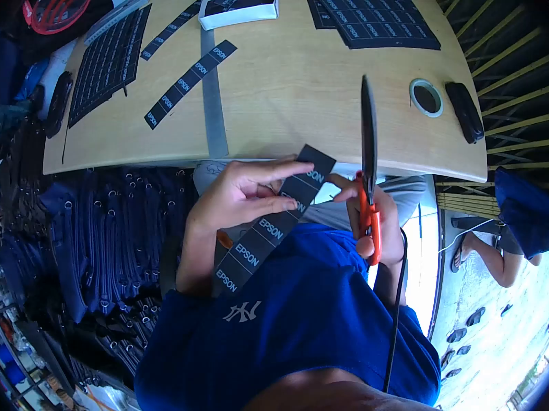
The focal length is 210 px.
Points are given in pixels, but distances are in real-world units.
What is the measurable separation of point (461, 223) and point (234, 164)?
133.7 cm

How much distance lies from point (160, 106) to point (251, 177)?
0.231 m

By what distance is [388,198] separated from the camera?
0.205m

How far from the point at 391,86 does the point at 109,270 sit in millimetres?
796

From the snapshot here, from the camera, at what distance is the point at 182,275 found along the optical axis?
305 mm

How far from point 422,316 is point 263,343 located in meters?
1.391

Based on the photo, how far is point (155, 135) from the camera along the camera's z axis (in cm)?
29.6

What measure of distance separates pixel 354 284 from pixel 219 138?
311 millimetres

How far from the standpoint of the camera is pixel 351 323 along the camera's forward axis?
214 millimetres

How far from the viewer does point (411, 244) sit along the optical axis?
95.6 centimetres

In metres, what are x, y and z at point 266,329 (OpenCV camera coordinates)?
(-0.008, 0.133, 0.198)

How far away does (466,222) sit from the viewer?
852 millimetres

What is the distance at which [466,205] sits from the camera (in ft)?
2.164

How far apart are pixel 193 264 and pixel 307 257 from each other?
9.67 inches

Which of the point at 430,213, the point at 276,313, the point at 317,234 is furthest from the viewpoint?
the point at 430,213

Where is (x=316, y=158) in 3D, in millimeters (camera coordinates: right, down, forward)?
(45, -49, 216)

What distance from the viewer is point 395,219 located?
21.1cm

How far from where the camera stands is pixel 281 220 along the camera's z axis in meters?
0.239

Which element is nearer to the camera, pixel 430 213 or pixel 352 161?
pixel 352 161

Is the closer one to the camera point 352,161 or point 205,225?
point 205,225

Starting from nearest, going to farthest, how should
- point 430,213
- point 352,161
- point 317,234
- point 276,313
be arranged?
point 276,313
point 352,161
point 317,234
point 430,213

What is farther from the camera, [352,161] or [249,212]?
[352,161]

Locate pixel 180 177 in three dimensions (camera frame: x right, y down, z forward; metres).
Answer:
(-0.399, -0.119, 0.833)
